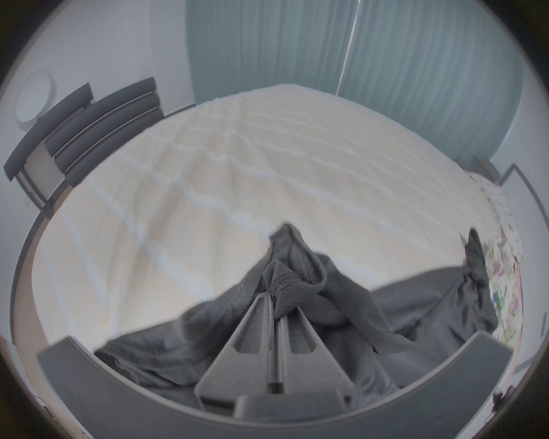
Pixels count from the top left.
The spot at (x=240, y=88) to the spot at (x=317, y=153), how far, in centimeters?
I'd say 167.4 cm.
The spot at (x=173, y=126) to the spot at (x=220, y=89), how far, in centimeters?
I'd say 166.8 cm.
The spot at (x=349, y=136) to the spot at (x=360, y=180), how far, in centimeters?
I'd say 18.5 cm.
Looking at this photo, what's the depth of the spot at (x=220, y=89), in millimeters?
The spot at (x=220, y=89) sits about 1296 mm away.
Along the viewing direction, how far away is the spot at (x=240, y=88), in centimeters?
Close to 123.8 cm.
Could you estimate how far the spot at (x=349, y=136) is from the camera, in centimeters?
32.0 cm.
